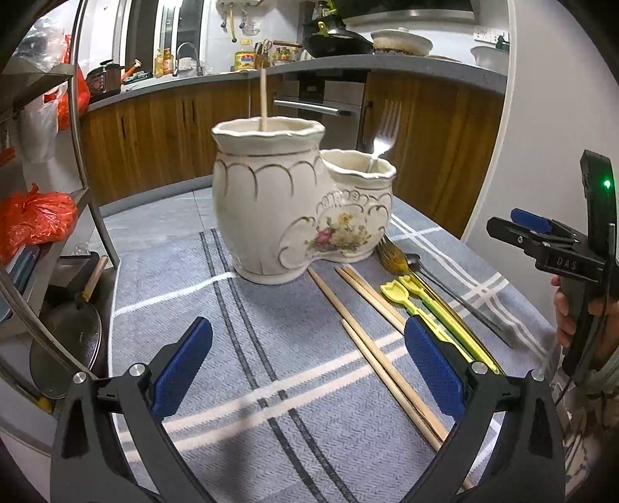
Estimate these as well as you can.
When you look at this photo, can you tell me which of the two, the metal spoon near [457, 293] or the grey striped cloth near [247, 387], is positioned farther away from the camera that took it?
the metal spoon

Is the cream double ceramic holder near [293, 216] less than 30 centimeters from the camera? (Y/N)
Y

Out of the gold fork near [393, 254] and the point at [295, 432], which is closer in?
the point at [295, 432]

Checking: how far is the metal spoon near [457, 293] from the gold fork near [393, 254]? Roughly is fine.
~9 centimeters

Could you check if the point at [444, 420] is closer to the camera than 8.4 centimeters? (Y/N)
N

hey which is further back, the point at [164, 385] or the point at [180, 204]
the point at [180, 204]

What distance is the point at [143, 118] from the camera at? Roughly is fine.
~101 centimeters

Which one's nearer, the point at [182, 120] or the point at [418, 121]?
the point at [418, 121]

